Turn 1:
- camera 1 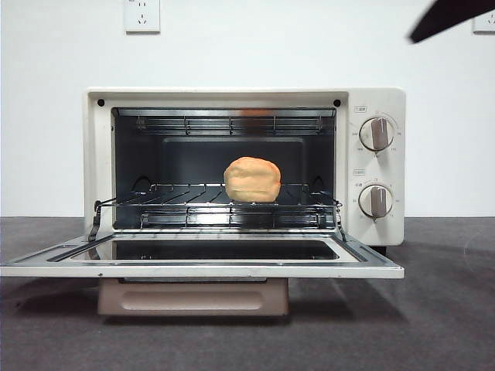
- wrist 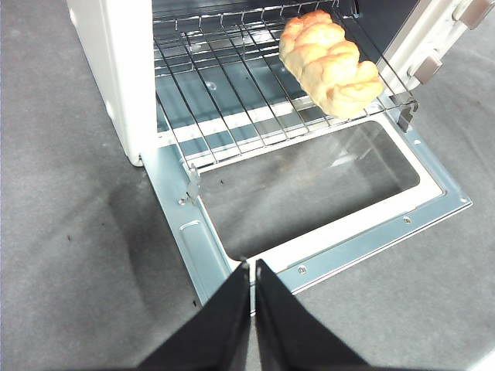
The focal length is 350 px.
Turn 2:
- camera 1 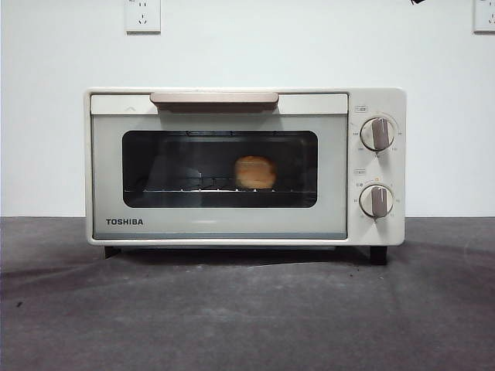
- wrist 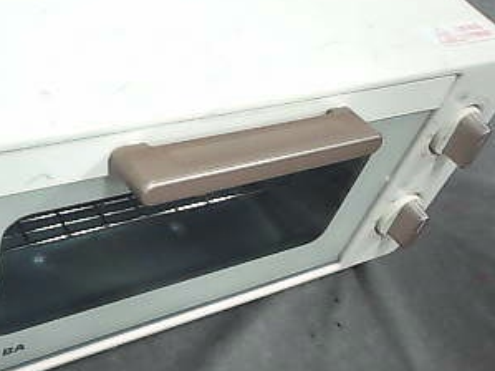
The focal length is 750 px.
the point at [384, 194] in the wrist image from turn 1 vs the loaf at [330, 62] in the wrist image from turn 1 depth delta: 9cm.
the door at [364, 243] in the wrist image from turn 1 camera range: 31cm.
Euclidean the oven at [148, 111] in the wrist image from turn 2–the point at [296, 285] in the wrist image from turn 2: 28cm.
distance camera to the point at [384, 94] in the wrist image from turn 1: 43cm.
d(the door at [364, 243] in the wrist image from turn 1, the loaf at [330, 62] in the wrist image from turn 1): 16cm.
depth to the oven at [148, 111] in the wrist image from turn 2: 30cm.
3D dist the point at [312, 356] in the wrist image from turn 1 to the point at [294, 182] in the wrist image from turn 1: 31cm.
